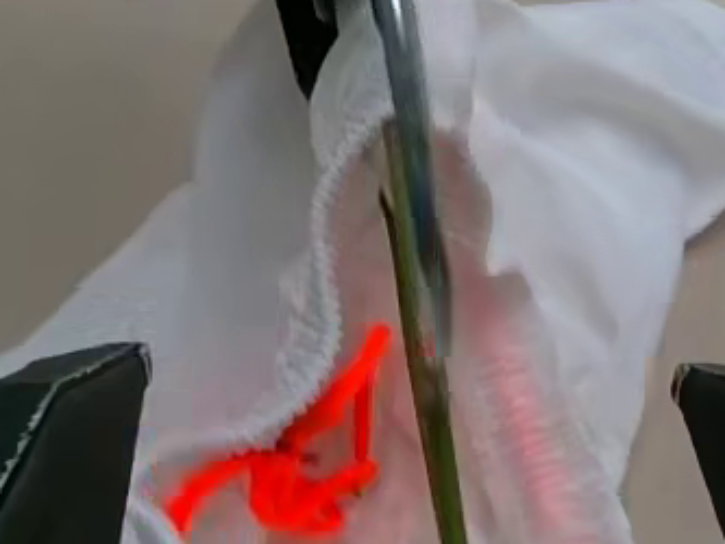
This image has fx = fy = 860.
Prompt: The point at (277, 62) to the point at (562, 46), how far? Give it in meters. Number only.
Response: 0.144

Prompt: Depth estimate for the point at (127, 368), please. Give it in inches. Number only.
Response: 3.8

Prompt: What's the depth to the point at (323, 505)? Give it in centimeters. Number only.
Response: 21.2

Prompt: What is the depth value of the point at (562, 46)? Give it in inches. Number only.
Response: 14.3

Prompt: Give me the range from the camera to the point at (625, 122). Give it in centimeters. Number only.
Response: 36.8

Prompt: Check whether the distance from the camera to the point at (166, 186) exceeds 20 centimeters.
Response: Yes

